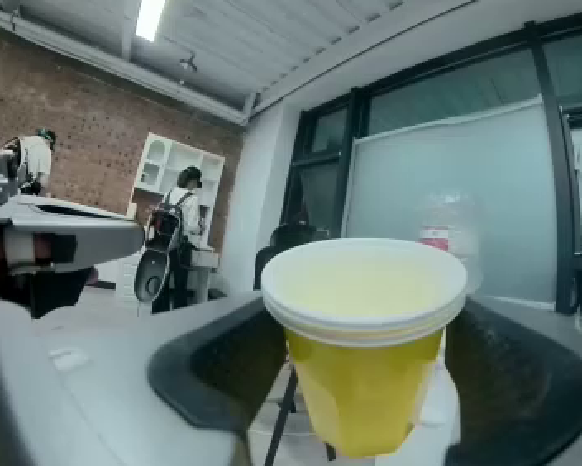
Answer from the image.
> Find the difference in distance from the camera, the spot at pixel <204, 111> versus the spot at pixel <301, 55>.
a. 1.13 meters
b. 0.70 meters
a
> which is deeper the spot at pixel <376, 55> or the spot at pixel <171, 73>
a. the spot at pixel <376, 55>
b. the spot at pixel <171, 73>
b
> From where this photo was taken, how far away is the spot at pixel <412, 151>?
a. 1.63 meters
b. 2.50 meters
a
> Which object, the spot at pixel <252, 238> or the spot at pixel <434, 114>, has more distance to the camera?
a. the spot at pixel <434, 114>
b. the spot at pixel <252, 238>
b
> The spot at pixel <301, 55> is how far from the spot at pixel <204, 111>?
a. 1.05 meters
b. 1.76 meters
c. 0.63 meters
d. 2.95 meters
b
